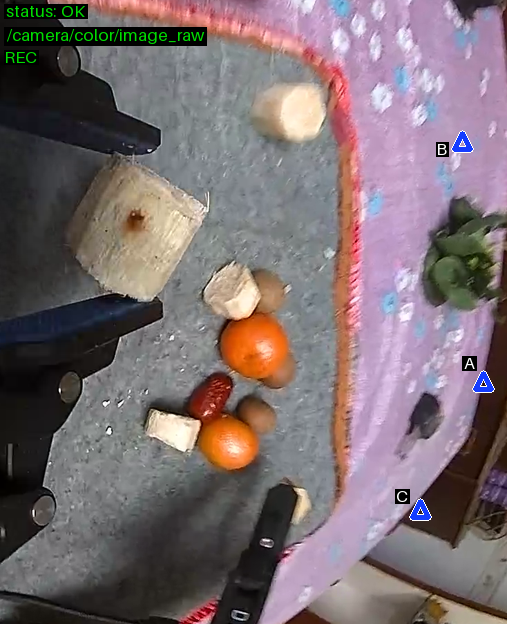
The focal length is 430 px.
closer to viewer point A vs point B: Point B
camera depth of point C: 1.52 m
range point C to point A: 0.61 m
